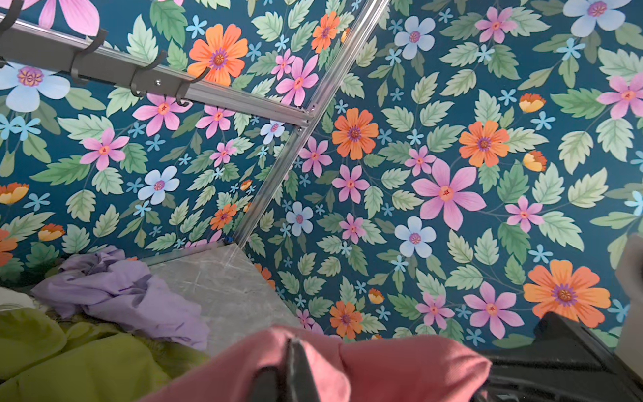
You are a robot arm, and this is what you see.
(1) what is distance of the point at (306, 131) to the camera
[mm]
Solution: about 861 millimeters
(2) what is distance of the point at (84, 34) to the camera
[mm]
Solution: about 364 millimeters
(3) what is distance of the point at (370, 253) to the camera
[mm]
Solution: about 832 millimeters
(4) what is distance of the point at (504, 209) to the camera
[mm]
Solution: about 695 millimeters
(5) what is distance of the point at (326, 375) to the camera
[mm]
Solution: about 108 millimeters
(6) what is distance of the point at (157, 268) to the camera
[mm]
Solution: about 702 millimeters
